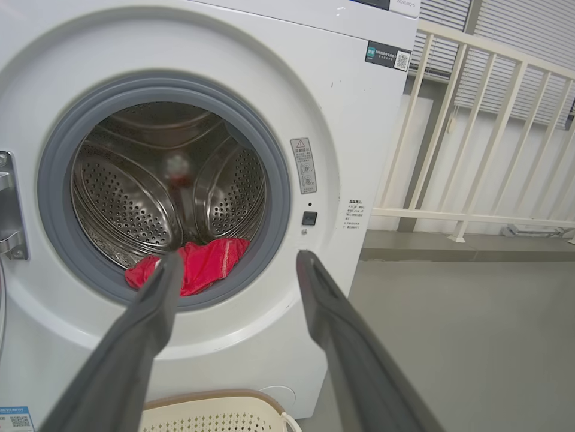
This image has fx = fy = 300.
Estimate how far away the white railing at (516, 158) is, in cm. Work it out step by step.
Actual size ≈ 79.8 cm
Edge pixels: (500, 223), (541, 59)
Apparent size = √((541 - 500)² + (223 - 59)²) = 169 px
Depth = focal length × actual size / apparent size = 300 × 79.8 / 169 = 141.7 cm
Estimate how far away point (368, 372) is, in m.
0.06
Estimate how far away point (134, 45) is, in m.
0.31
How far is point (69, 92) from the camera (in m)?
0.32
